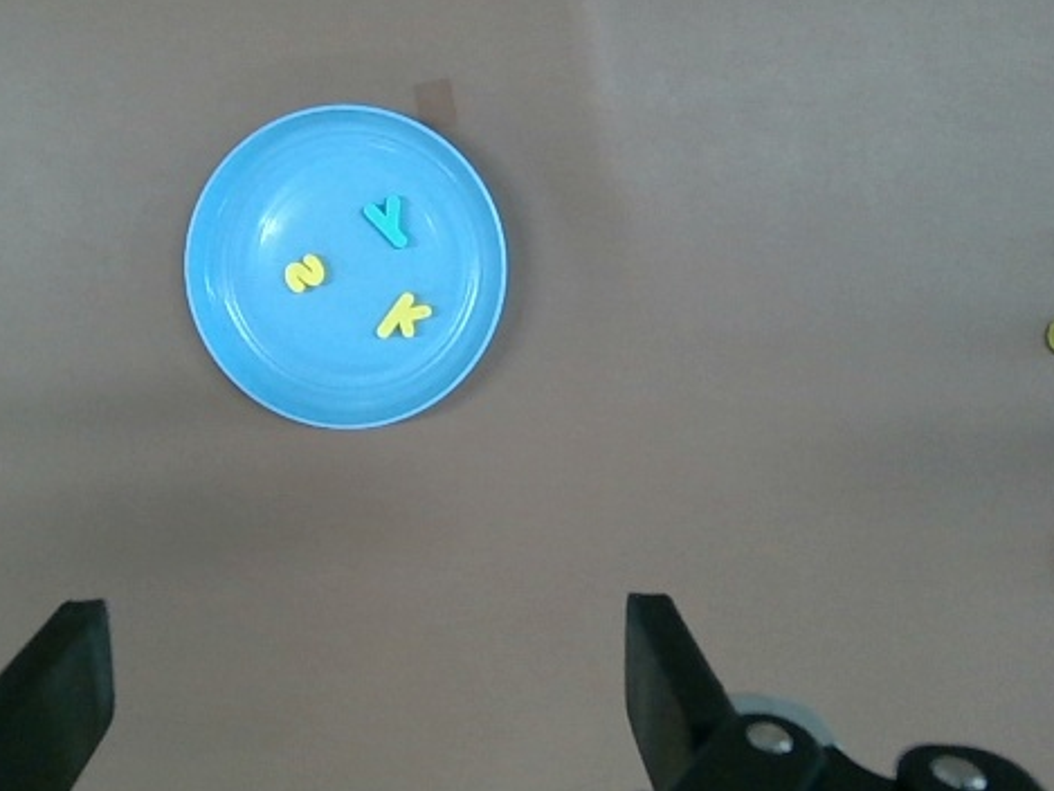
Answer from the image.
Operator: Would a 300mm slot accommodate the blue plate @ x=288, y=196 widthwise?
Robot: yes
